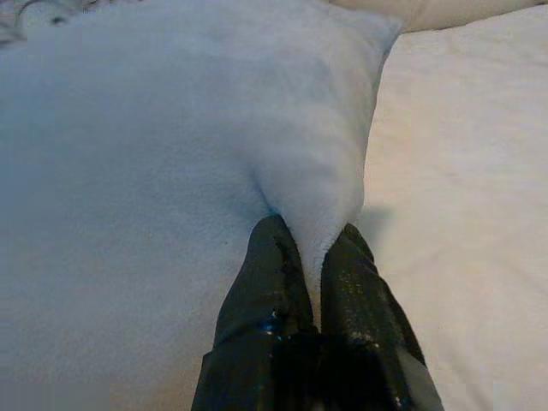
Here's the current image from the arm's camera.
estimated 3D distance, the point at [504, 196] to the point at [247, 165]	15 inches
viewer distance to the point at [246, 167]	4 inches
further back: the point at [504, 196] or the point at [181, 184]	The point at [504, 196]
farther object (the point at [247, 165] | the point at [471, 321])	The point at [471, 321]
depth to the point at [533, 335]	10 inches
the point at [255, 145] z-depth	4 inches
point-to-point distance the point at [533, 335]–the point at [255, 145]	11 inches
